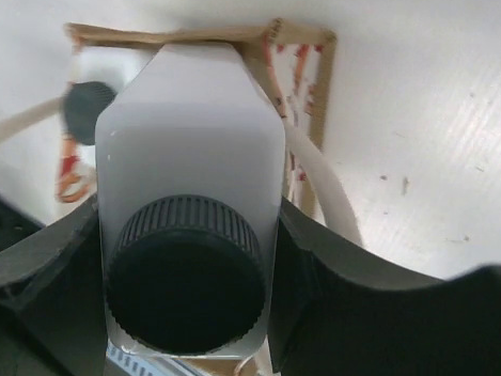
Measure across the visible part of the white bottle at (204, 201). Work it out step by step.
Physical span ≈ 4.7 cm
Opposite edges: (98, 201), (280, 201)
Span in the image = 280 - 98 = 182 px
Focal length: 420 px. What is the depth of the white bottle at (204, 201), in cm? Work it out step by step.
Distance from the camera = focal length · physical span / span in the image = 420 · 4.7 / 182 = 10.8 cm
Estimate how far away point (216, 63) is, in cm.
16.8
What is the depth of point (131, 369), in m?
0.510
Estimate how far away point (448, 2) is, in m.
0.287
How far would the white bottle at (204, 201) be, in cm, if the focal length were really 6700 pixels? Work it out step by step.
Distance from the camera = focal length · physical span / span in the image = 6700 · 4.7 / 182 = 173.0 cm
